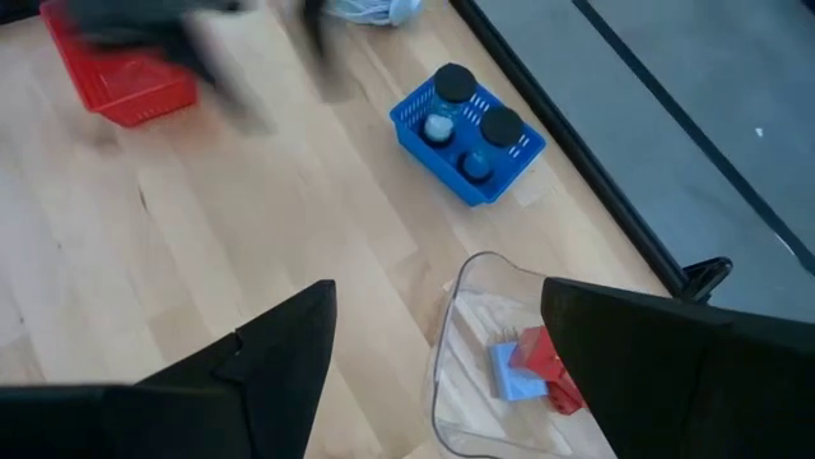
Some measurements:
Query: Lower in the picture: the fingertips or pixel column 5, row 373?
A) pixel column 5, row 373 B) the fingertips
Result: A
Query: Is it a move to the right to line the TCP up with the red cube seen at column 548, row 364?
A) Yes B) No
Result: A
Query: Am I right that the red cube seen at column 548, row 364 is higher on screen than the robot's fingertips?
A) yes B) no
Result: B
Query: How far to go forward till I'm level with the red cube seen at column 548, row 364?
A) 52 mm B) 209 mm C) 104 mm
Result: B
